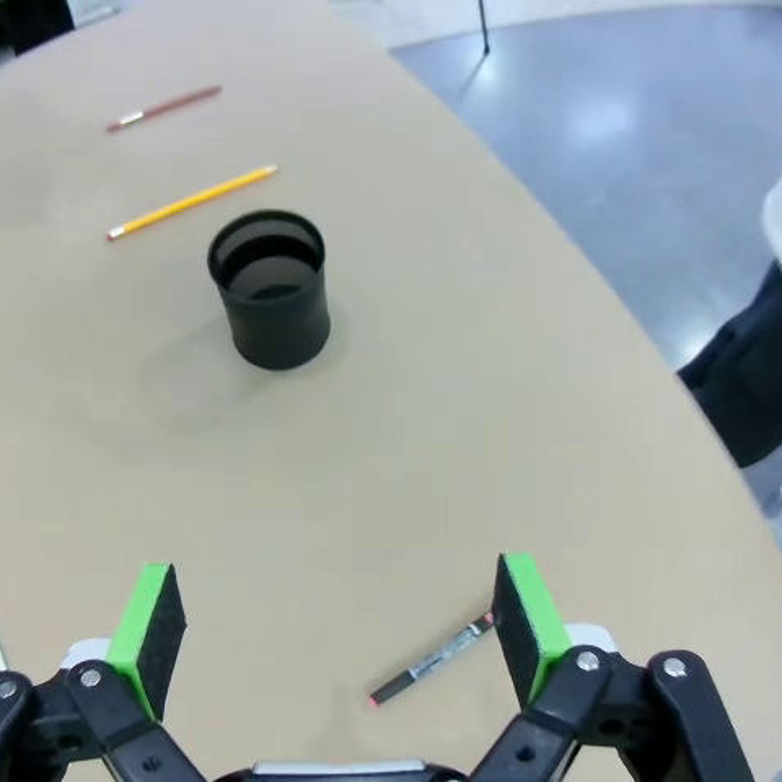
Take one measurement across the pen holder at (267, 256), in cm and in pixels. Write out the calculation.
Actual size ≈ 12.3 cm
Edge pixels: (263, 210), (275, 368)
Apparent size = √((275 − 263)² + (368 − 210)²) = 158 px
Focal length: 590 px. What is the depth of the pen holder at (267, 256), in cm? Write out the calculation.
Distance from the camera = focal length × actual size ÷ apparent size = 590 × 12.3 ÷ 158 = 45.9 cm
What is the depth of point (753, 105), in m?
2.038
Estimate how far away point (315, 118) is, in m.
0.594
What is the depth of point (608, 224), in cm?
171.5
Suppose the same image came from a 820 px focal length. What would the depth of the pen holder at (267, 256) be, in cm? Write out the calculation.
Distance from the camera = focal length × actual size ÷ apparent size = 820 × 12.3 ÷ 158 = 63.8 cm
